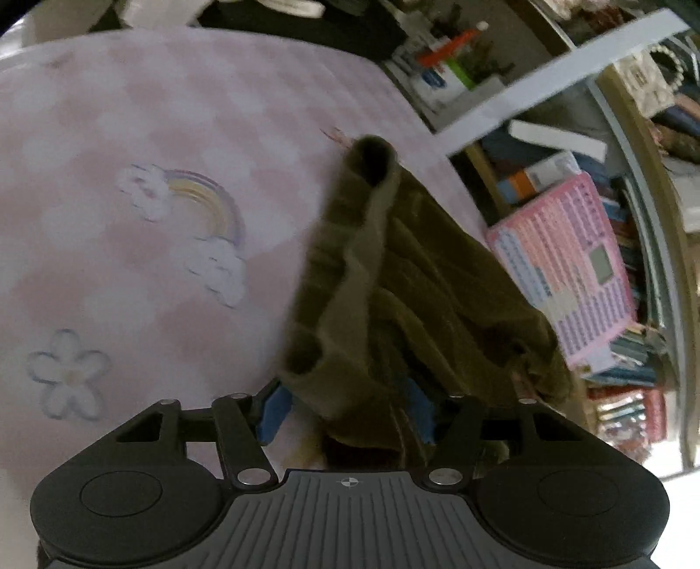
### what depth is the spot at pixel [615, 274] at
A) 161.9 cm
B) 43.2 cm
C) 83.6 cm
B

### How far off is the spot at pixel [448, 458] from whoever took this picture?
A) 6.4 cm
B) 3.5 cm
A

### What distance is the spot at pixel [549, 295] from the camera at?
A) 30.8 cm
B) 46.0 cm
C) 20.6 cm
B

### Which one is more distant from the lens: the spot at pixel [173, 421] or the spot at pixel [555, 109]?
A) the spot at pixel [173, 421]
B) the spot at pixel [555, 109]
B

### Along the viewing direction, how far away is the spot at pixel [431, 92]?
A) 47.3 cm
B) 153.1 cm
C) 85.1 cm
A

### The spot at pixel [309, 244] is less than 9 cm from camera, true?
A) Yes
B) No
B

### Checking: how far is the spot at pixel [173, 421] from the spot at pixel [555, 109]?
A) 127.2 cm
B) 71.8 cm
B

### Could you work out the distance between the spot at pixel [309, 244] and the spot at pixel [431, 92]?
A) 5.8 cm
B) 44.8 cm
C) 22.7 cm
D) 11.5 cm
B

